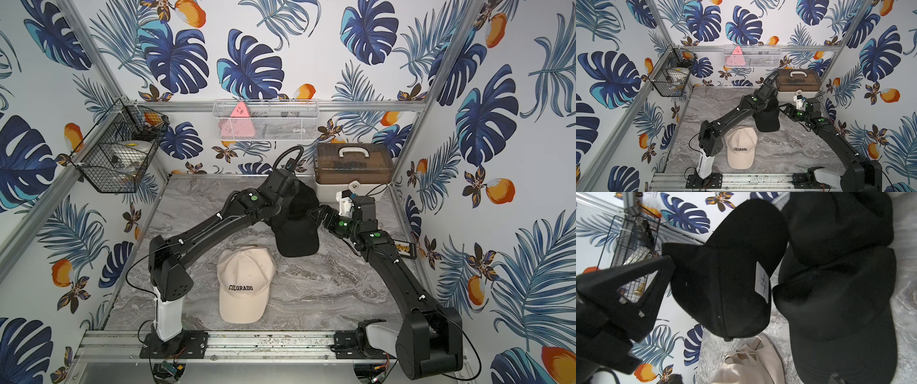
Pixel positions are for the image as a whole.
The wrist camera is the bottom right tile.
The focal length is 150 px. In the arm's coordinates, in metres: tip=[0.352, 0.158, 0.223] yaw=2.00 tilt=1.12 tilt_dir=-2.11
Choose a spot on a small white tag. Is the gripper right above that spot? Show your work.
Small white tag: pixel (762, 282)
Where the gripper would land: (864, 371)
Error right in the image ≈ -0.071 m
Error up in the image ≈ 0.117 m
Image right, in the arm's axes = (cos(yaw), sin(yaw)) = (cos(2.00), sin(2.00)) = (-0.416, 0.909)
Image up, in the arm's axes = (-sin(yaw), cos(yaw)) = (-0.909, -0.416)
Move = error right × image right + error up × image up = -0.071 × (-0.416, 0.909) + 0.117 × (-0.909, -0.416) = (-0.077, -0.113) m
Goal = tip + move = (0.352, 0.158) + (-0.077, -0.113) = (0.275, 0.045) m
Length of the move = √((-0.077)² + (-0.113)²) = 0.137 m
Lined up (within 0.02 m)? 0.137 ≥ 0.02, so no
